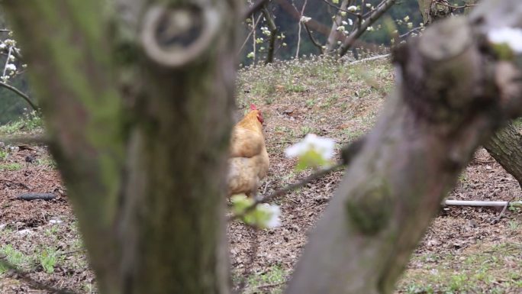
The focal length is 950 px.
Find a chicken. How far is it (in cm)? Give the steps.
Pixel: (247, 155)
Endpoints: (243, 192), (252, 104)
Size in pixels = sqrt((252 - 243)^2 + (192 - 104)^2) = 88 px
Real size ≈ 34.0 cm
Distance = focal length * real size / size in pixels = 950 * 34.0 / 88 = 367.0 cm
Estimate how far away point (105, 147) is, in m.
1.39
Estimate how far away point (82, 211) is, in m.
1.41
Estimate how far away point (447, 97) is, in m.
1.41
